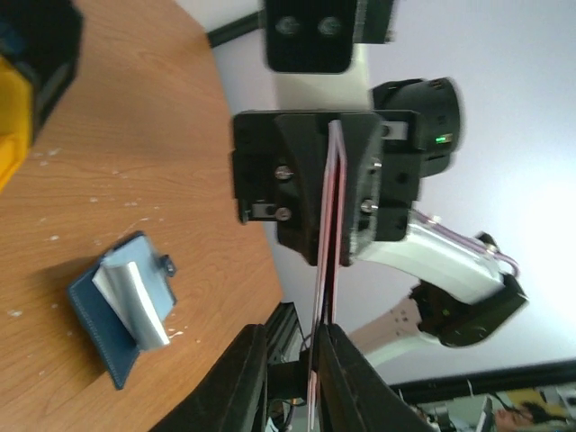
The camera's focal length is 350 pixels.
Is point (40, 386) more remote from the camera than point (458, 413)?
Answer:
No.
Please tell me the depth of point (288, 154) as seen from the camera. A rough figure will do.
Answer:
0.15 m.
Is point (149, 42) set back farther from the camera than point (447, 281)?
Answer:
Yes.
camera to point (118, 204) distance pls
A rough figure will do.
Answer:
0.41 m.
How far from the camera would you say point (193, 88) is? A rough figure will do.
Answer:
0.70 m.
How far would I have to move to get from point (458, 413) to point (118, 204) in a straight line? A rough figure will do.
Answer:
0.92 m.
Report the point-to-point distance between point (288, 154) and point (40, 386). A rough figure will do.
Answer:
0.27 m.
